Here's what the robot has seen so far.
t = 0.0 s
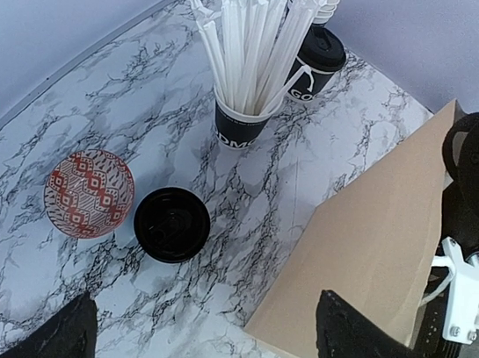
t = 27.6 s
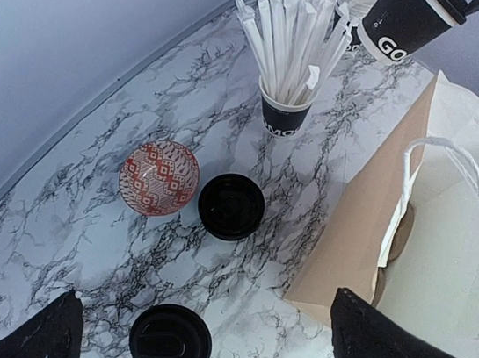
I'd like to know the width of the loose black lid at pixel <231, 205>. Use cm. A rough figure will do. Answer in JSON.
{"value_cm": 9}
